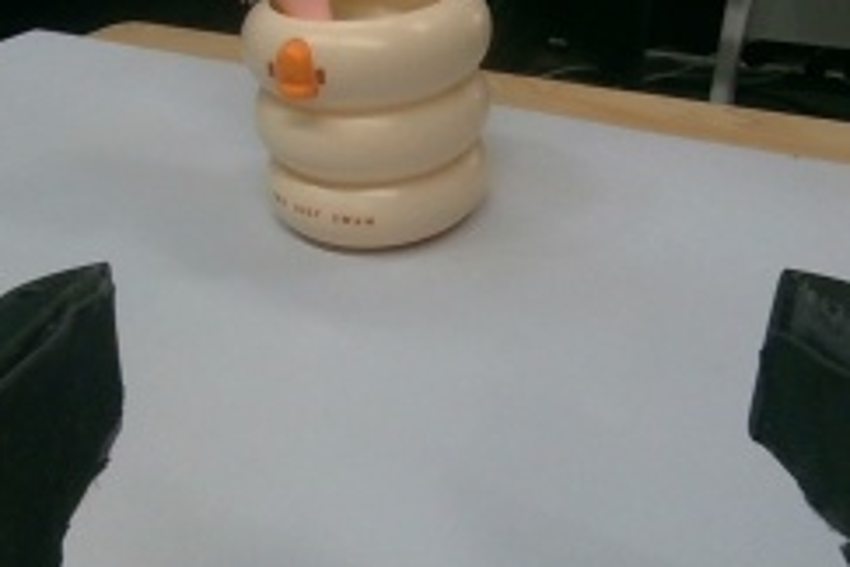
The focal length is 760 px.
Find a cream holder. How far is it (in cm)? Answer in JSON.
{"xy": [372, 92], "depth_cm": 28.4}
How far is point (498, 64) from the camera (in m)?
2.047
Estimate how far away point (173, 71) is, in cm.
54.3
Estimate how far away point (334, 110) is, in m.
0.289
